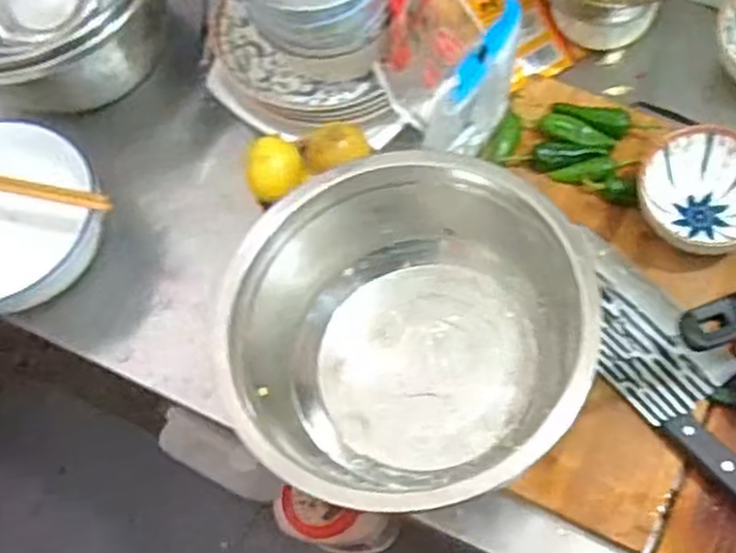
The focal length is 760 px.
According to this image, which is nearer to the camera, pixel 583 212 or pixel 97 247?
pixel 583 212

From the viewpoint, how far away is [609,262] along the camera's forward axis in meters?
0.643

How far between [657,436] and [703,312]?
0.164 m

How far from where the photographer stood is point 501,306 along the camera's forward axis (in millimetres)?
640

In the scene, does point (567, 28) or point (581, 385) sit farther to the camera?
point (567, 28)

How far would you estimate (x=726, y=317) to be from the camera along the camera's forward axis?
17.29 inches

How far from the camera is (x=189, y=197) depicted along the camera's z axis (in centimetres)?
78.8

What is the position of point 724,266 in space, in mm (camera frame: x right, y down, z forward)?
(319, -10, 633)

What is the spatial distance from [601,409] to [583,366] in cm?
9.8

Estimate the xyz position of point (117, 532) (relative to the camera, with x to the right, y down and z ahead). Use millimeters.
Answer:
(-440, 472, 1480)

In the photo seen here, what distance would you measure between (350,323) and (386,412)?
8.3 cm

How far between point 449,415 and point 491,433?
39 mm

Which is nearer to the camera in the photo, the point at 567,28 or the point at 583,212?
the point at 583,212

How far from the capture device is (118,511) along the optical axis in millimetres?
1491

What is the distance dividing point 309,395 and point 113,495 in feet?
3.311

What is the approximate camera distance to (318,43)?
2.214 feet

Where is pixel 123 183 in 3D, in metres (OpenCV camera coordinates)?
(-0.238, -0.090, 0.862)

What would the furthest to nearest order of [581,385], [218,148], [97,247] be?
[218,148] > [97,247] > [581,385]

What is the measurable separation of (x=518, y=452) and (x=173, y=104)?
566 millimetres

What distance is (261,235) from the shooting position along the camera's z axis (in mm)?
596

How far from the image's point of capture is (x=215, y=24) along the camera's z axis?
2.611 feet

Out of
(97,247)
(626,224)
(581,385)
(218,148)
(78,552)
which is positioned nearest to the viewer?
(581,385)

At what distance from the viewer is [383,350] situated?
0.649m
